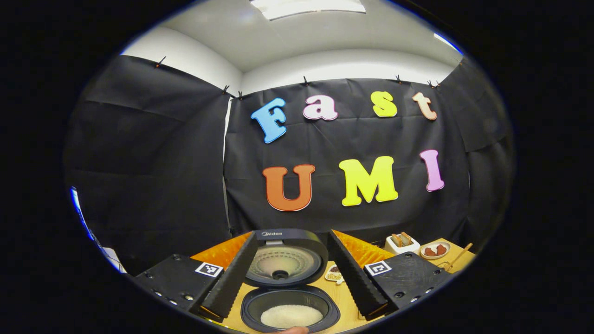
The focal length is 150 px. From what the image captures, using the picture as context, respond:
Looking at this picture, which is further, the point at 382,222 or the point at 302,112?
the point at 302,112

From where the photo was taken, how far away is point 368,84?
807 millimetres

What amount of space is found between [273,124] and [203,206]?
2.405ft

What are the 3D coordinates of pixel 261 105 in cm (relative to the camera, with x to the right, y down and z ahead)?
(-25.8, -52.5, 97.8)

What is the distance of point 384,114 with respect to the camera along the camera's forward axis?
0.751 m

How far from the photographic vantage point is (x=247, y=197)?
2.783ft

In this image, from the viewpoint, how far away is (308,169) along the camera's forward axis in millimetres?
809

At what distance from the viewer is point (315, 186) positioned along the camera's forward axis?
783mm

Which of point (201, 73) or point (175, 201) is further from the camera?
point (201, 73)

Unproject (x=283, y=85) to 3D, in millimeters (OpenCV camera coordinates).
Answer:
(-106, -773, 1033)

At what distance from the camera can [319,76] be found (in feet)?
3.536

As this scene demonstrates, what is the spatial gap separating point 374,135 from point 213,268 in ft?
2.941

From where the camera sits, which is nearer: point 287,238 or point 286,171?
point 287,238

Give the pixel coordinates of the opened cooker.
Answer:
[289, 306]

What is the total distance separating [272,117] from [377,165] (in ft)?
2.425

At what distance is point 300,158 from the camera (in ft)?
2.745

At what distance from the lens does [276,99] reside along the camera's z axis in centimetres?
95.2

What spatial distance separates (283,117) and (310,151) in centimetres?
32.4
